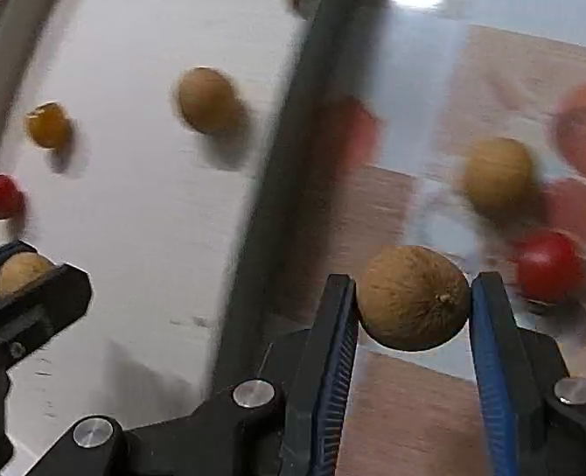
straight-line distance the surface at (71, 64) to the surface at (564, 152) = 25 centimetres.
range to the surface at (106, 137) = 24 centimetres.
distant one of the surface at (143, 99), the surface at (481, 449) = The surface at (143, 99).
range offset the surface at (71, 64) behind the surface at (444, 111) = 8 centimetres.
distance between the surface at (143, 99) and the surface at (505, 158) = 16 centimetres.
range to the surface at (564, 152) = 17 centimetres.
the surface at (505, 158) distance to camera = 15 centimetres.
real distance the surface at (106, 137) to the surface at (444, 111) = 16 centimetres.
